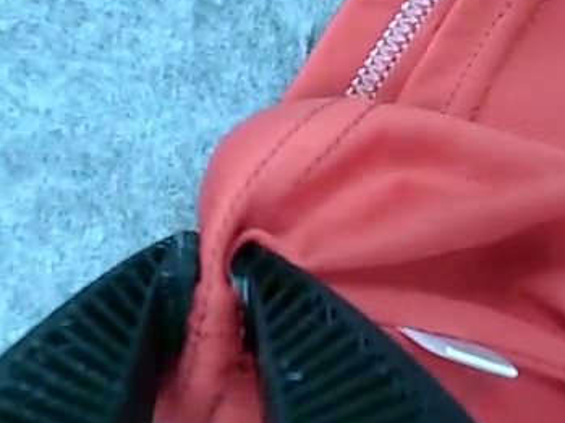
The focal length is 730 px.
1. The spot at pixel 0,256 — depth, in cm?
Around 15.0 cm.
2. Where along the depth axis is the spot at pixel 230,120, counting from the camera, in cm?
Around 15.5 cm.
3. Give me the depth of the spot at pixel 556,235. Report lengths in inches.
Around 5.7 in.
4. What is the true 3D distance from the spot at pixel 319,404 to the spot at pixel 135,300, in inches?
Around 1.4 in.
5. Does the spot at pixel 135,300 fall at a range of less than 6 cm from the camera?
Nope.
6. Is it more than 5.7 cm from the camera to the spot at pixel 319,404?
Yep.
